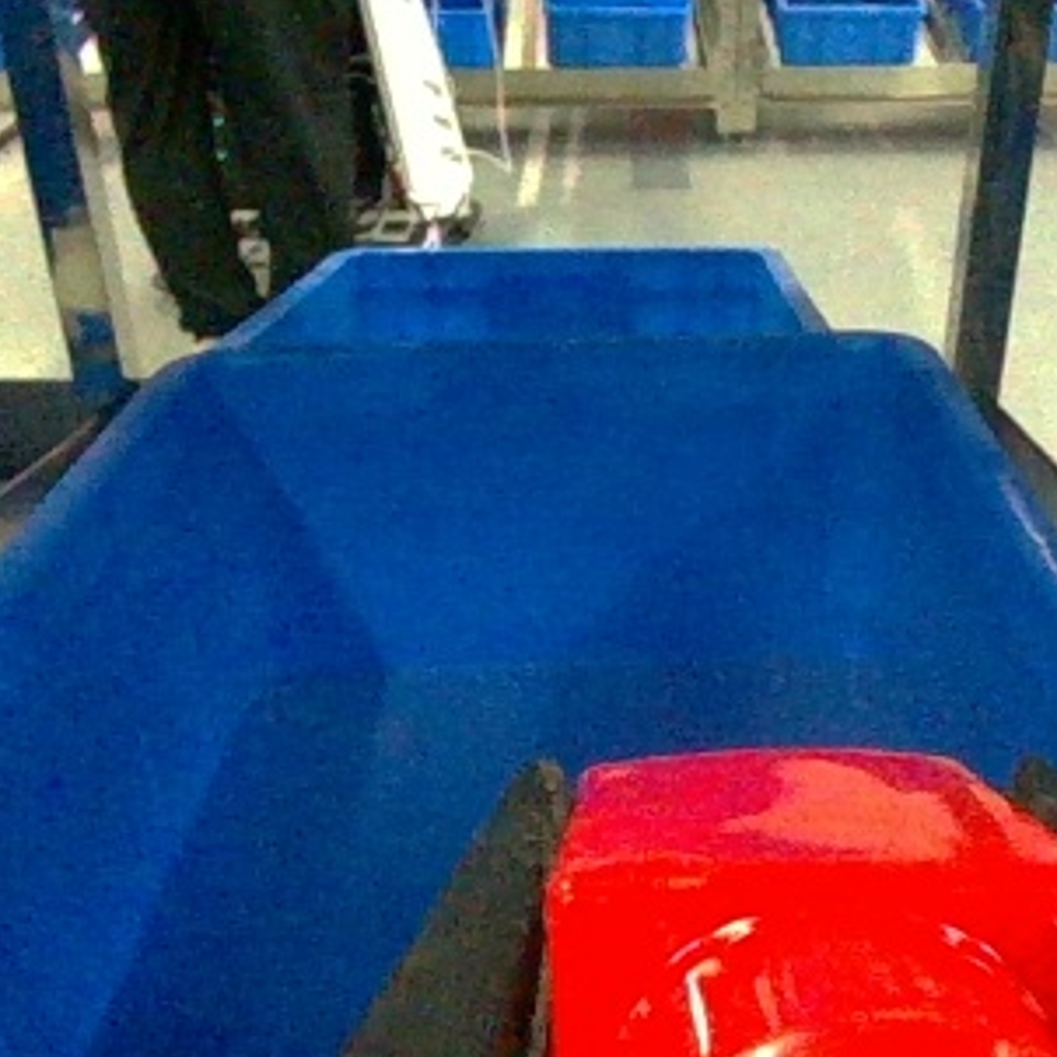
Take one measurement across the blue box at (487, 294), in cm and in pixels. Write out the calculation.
Real size ≈ 34.8 cm
Endpoints: (273, 301), (797, 285)
Apparent size = sqrt((797 - 273)^2 + (301 - 285)^2) = 524 px
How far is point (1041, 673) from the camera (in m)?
0.42
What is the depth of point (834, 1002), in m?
0.07
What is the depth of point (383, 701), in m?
0.66
